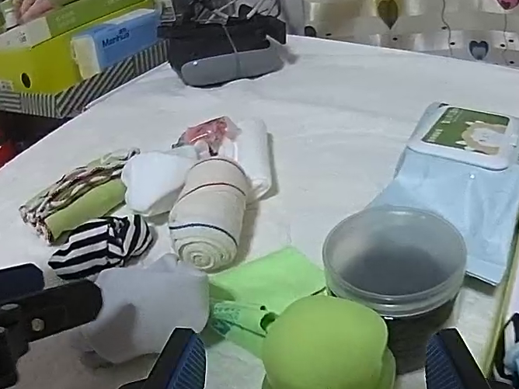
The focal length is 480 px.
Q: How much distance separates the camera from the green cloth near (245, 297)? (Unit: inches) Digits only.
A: 11.0
